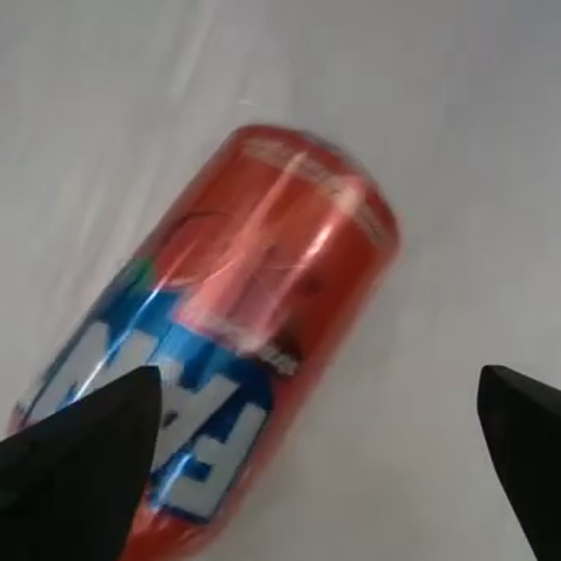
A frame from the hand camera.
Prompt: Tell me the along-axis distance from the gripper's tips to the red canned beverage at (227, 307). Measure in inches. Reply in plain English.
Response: The approach-axis offset between the TCP and the red canned beverage at (227, 307) is 1.2 in.

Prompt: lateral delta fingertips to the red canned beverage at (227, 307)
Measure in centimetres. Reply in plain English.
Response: The left-right offset of the red canned beverage at (227, 307) with respect to the end effector is 2.0 cm left.

